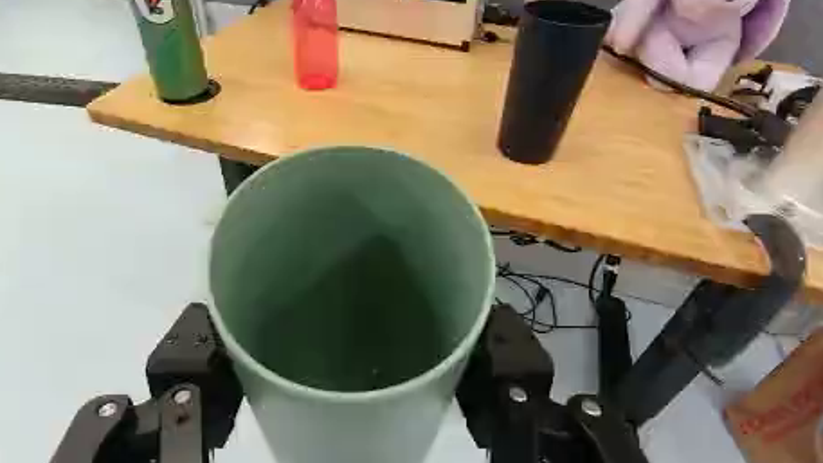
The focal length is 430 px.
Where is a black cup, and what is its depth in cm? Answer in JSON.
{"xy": [562, 31], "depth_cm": 39.2}
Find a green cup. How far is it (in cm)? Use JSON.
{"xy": [350, 256], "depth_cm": 17.1}
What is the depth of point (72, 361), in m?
0.963
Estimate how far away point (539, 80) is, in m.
0.430
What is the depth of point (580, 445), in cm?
11.1
